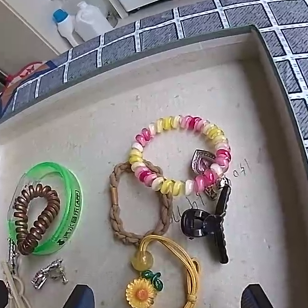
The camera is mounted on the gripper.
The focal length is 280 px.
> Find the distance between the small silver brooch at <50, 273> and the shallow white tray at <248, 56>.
My estimate is 227 millimeters.
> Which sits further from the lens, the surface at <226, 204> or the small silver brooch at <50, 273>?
The small silver brooch at <50, 273>, I'd say.
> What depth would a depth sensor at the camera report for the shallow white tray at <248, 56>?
208 millimeters, roughly.
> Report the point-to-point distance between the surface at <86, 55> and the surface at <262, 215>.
Approximately 244 millimeters.
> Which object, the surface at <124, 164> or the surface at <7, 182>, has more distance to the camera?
The surface at <7, 182> sits farther back.
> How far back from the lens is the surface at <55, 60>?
Approximately 320 millimeters.
